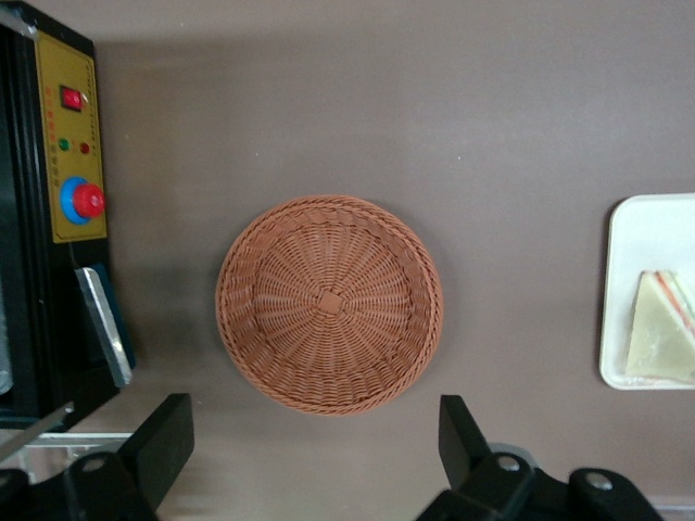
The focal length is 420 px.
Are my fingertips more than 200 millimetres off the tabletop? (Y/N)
Y.
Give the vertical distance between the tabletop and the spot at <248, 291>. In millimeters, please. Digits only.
20
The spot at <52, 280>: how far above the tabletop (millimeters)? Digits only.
128
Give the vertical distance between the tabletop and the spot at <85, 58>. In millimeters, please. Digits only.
31
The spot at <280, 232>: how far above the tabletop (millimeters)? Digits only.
25
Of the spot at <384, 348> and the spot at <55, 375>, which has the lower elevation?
spot at <384, 348>
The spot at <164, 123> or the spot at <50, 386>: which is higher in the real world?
spot at <50, 386>
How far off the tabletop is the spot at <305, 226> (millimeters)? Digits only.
17
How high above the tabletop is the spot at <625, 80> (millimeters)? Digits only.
0
